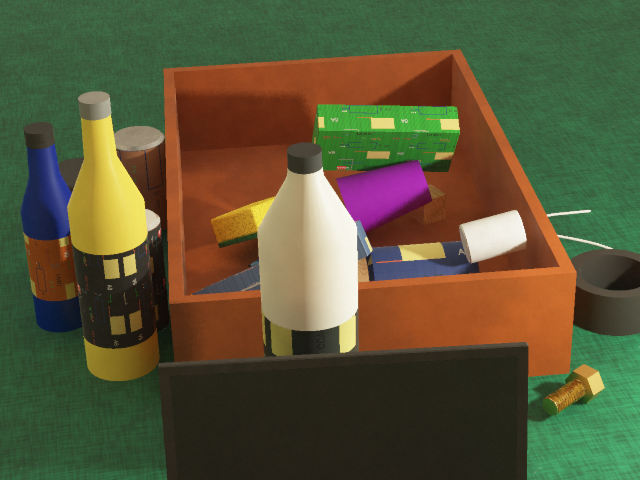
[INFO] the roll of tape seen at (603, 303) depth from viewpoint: 4.9 feet
